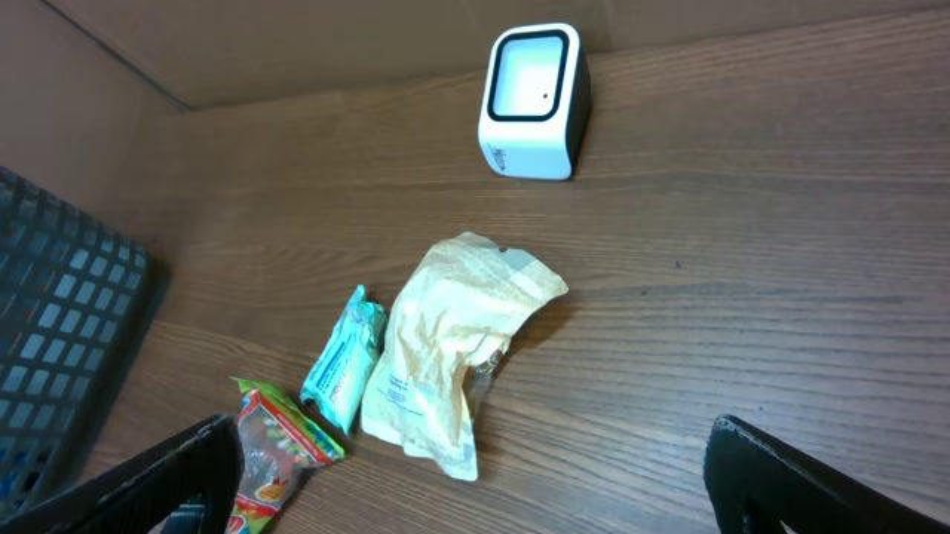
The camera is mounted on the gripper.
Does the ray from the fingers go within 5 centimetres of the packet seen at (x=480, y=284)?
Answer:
No.
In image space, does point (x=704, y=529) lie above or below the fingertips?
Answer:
In the shot, point (x=704, y=529) is below the fingertips.
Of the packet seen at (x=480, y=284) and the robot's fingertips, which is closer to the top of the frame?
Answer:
The packet seen at (x=480, y=284) is closer to the top edge than the robot's fingertips.
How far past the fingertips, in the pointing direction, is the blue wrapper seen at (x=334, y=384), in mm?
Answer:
The remaining forward travel before the fingers are even with the blue wrapper seen at (x=334, y=384) is 288 millimetres.
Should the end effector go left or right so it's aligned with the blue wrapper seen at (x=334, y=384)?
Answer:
In this image, the blue wrapper seen at (x=334, y=384) sits on the gripper's left.
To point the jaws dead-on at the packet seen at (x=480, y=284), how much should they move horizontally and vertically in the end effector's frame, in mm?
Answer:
In the gripper's frame, pointing the fingers straight at the packet seen at (x=480, y=284) calls for a shift of 6 millimetres to the right and 109 millimetres down.
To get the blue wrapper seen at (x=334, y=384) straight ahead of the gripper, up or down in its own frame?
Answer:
To aim directly at the blue wrapper seen at (x=334, y=384), the end effector must shift, in its own frame, down.
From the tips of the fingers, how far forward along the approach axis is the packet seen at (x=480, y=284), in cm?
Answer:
The along-axis distance from the fingertips to the packet seen at (x=480, y=284) works out to 28.4 centimetres.
